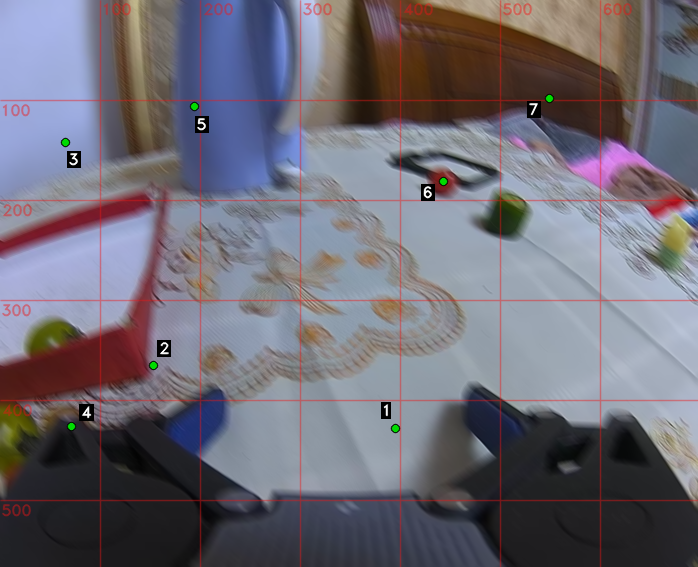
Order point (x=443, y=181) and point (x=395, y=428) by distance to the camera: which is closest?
It's point (x=395, y=428).
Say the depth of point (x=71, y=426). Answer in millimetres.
68 mm from the camera.
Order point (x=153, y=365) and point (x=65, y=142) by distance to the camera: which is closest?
Point (x=153, y=365).
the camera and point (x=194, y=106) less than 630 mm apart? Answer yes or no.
yes
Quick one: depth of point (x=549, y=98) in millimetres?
It's about 1236 mm away.
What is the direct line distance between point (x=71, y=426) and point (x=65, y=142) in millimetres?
Looks like 987 mm.
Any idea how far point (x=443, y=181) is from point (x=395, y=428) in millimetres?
Looks like 268 mm.
